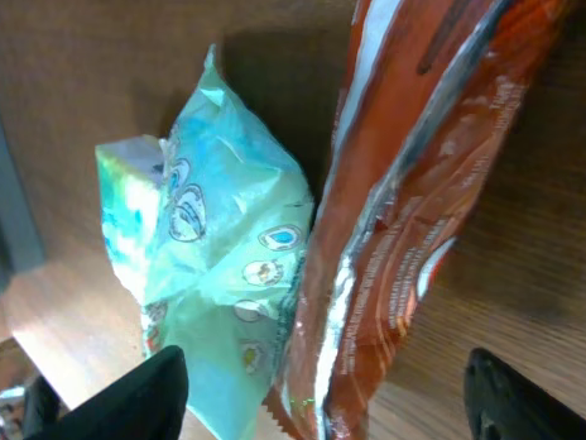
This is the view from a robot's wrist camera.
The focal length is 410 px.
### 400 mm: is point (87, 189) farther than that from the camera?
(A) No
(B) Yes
(A)

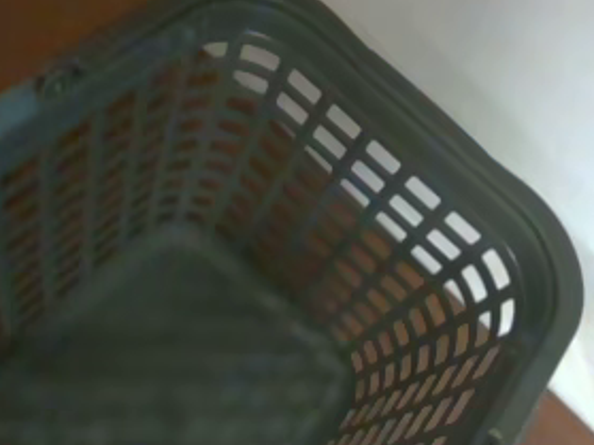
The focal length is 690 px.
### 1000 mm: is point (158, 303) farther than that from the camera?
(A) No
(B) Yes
(A)

